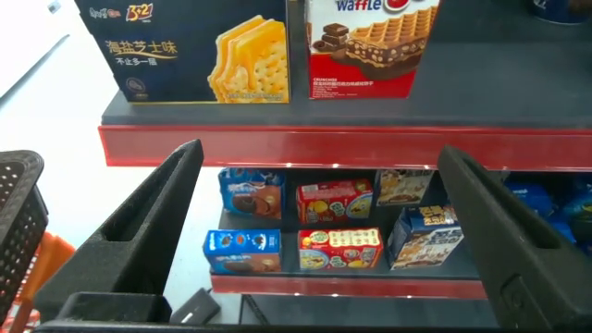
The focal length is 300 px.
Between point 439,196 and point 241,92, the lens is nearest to point 241,92.
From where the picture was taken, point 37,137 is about 61 in away.
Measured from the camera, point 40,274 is 12 in away.
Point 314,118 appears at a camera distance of 10 in.
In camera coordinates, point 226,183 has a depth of 24 in.
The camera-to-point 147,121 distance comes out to 10 in.
